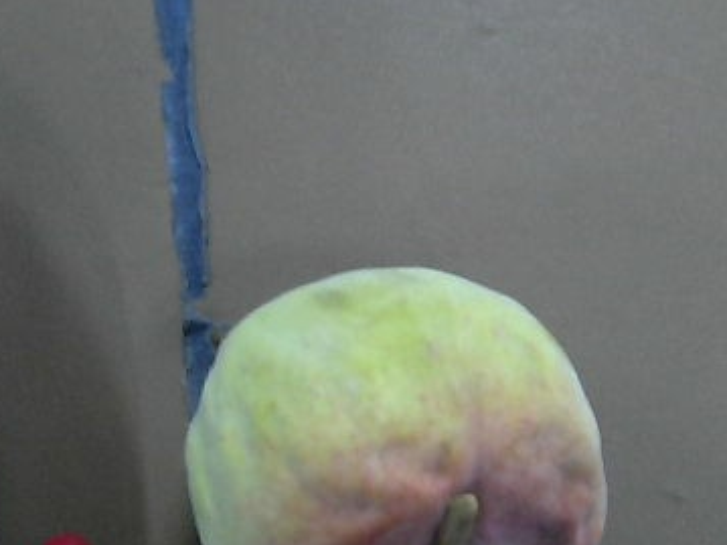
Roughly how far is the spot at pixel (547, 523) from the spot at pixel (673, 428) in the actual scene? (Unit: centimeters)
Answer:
7.6 cm
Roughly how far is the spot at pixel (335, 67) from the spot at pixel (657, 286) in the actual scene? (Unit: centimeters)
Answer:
10.0 cm
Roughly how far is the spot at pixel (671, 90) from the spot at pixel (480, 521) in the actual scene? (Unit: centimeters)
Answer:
14.0 cm
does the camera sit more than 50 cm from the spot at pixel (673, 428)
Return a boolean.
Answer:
False
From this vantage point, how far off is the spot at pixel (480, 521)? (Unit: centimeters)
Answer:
16.0 cm
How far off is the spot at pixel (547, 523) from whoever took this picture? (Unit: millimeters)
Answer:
165 mm
